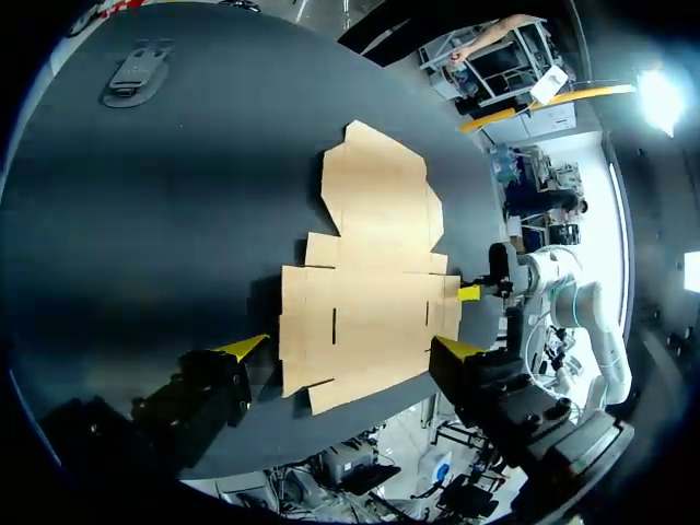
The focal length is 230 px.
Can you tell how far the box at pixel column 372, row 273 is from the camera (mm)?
approx. 305mm
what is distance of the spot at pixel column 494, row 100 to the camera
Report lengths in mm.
approx. 2322mm
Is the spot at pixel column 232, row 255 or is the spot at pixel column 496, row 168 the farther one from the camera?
the spot at pixel column 496, row 168
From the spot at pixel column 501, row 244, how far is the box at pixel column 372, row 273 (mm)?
approx. 288mm
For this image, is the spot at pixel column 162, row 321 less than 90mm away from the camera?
no
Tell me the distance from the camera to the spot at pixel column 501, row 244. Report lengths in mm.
approx. 391mm
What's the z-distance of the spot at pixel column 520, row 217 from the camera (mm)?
approx. 3334mm
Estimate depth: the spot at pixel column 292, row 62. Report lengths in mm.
approx. 243mm
